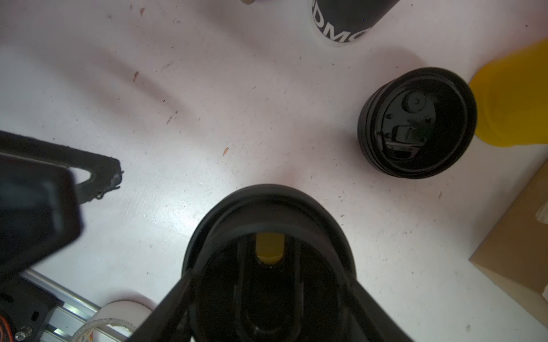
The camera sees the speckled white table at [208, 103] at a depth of 21 cm.
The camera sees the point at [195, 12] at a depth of 21 cm.
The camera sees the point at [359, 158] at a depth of 22 cm.
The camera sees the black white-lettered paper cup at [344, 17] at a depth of 17 cm.
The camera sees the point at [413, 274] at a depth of 22 cm.
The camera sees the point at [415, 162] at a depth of 18 cm.
